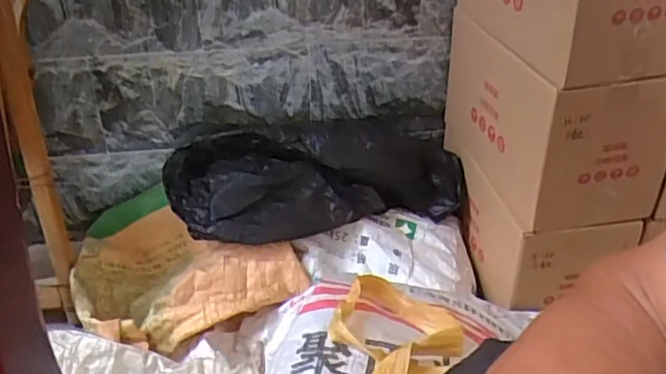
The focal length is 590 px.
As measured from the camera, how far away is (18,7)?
83.0 centimetres

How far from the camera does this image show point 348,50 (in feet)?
3.70

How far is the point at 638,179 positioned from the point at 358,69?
52.2 cm

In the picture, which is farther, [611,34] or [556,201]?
[556,201]

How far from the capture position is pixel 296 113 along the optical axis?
1.16m

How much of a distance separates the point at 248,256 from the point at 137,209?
0.26m

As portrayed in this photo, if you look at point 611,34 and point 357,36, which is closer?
point 611,34

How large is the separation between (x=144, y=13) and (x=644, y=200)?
83.7 cm

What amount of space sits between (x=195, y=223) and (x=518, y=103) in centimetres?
55.7

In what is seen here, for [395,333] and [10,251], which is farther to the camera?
[395,333]

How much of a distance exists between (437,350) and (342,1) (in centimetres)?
67.3

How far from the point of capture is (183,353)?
3.077 ft

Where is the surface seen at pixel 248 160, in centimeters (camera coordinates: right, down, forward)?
(-15.2, -4.8, 105.2)

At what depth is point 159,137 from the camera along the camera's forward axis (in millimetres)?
1099

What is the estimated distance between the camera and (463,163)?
1.13 metres

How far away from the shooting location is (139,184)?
3.810 feet

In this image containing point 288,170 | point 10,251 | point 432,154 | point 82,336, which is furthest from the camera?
point 432,154

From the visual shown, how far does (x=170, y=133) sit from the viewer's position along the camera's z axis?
1106 mm

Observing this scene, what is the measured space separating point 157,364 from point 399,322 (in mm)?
386

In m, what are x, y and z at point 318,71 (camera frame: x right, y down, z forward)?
(-0.029, -0.222, 1.125)

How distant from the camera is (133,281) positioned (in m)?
1.05

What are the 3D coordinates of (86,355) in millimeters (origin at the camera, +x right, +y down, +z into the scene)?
(-374, 255, 891)

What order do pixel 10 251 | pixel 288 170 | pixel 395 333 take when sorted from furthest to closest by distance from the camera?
pixel 288 170 > pixel 395 333 > pixel 10 251
